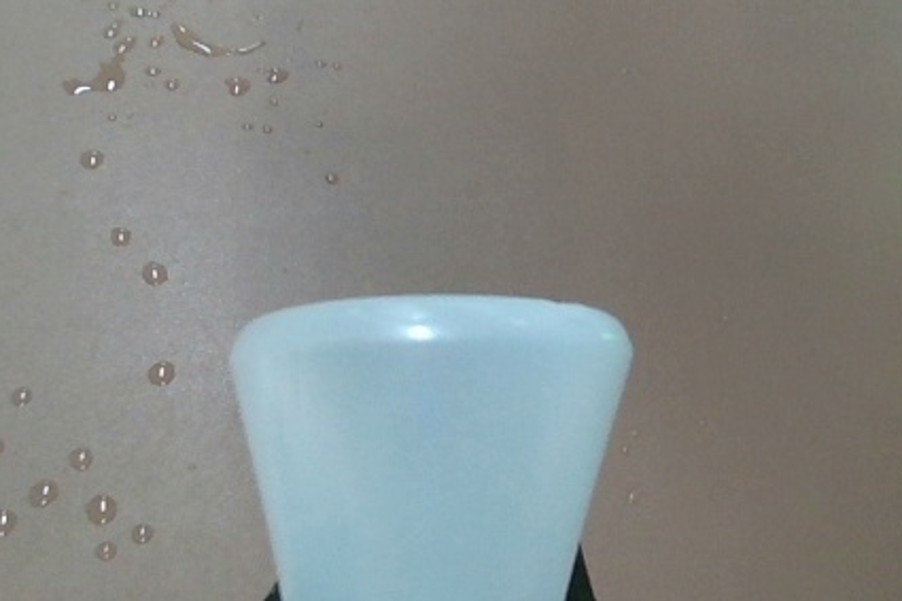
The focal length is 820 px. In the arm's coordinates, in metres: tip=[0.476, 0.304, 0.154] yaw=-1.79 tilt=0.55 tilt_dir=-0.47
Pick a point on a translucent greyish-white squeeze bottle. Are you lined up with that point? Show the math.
Translucent greyish-white squeeze bottle: at (429, 521)
Where the gripper would land: (441, 567)
Gap right in the picture ≈ -0.006 m
Gap up in the picture ≈ 0.004 m
Picture right, in the arm's axes = (cos(yaw), sin(yaw)) = (cos(-1.79), sin(-1.79)) = (-0.217, -0.976)
Picture up, in the arm's axes = (-sin(yaw), cos(yaw)) = (0.976, -0.217)
Move = gap right · picture right + gap up · picture up = -0.006 · (-0.217, -0.976) + 0.004 · (0.976, -0.217) = (0.005, 0.005) m
Goal = tip + move = (0.476, 0.304) + (0.005, 0.005) = (0.481, 0.309) m
Distance to move = √(0.005² + 0.005²) = 0.007 m
Lined up (within 0.02 m)? 0.007 < 0.02, so yes
